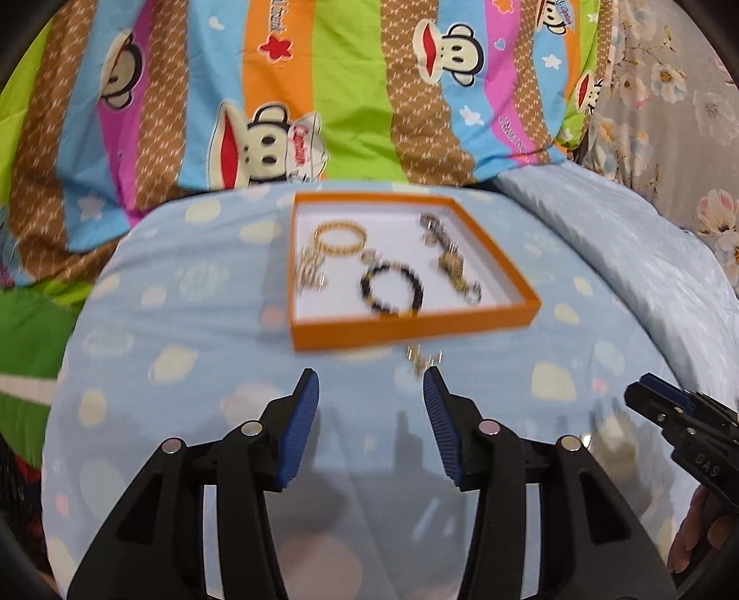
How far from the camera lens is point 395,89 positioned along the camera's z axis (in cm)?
45.3

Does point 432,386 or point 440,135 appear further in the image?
point 440,135

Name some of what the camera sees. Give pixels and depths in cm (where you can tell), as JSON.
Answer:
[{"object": "orange-rimmed tray", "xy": [407, 330], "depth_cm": 19.7}, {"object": "striped cartoon-monkey quilt", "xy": [324, 93], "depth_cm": 41.3}, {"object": "gold bangle", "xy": [341, 237]}, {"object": "black bead bracelet", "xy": [393, 289]}]

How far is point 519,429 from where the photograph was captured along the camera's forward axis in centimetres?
16.4

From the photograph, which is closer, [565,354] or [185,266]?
[565,354]

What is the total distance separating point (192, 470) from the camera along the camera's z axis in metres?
0.060

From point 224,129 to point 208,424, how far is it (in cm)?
45.4

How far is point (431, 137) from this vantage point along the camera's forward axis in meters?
0.495

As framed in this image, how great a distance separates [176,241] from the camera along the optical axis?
0.272 metres

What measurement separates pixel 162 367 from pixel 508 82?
2.949ft

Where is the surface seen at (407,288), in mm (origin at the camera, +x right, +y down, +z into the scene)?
(34, -10, 257)

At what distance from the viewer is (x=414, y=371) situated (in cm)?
19.5

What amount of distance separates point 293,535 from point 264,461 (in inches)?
3.67

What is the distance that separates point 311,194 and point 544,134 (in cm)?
70.9

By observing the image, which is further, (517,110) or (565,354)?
(517,110)

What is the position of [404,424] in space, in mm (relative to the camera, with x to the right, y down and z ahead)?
(22, 78, 166)

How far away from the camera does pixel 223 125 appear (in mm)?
368

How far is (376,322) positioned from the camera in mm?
184
